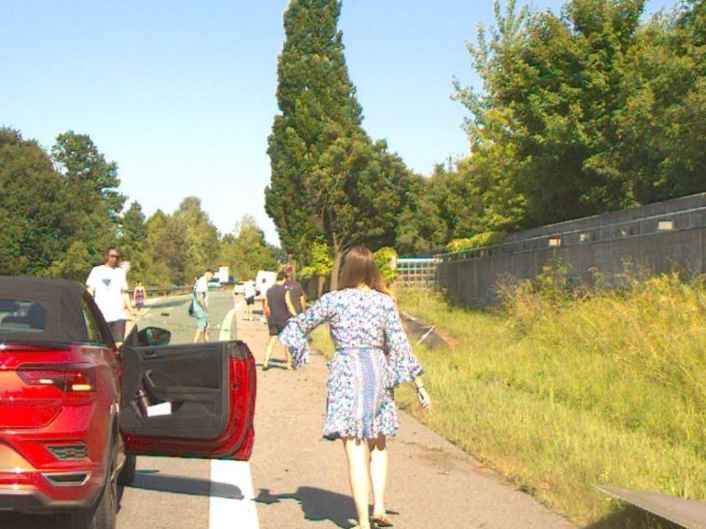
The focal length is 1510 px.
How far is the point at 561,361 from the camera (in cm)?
2352

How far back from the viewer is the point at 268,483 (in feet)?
37.9

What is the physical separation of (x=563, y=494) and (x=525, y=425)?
2.91 m

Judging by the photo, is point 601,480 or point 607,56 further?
point 607,56

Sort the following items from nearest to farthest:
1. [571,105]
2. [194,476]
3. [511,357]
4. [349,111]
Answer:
[194,476] → [511,357] → [571,105] → [349,111]

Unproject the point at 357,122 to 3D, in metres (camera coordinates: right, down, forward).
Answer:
(0.16, -5.99, 66.90)

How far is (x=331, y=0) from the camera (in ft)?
220

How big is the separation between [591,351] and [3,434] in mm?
16162

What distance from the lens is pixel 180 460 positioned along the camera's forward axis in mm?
12910

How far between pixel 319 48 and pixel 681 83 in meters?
43.3

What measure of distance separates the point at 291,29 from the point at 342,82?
10.6 feet

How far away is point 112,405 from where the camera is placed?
10.4 meters

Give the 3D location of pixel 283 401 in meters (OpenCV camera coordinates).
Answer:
(-0.91, 1.70, 19.62)

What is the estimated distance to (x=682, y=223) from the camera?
24155 mm

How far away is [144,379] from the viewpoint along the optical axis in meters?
10.8

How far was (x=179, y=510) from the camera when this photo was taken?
10.1m

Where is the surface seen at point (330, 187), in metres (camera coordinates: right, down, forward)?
(-0.86, -2.66, 55.19)

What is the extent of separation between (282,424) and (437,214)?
126 ft

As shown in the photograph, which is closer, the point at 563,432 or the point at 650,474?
the point at 650,474

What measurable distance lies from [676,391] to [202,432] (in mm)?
8164

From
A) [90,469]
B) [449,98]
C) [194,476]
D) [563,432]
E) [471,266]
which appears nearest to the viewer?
[90,469]

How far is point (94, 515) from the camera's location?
862 centimetres

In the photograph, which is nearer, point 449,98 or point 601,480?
point 601,480
